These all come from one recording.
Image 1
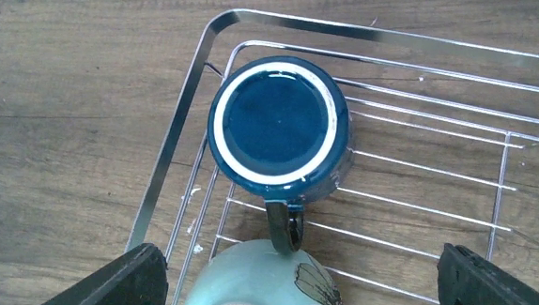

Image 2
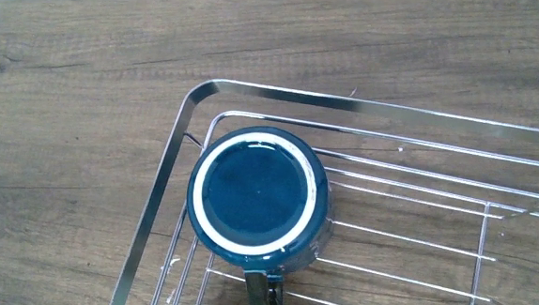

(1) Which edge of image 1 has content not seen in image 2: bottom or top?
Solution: bottom
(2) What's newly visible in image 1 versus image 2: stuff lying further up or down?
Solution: down
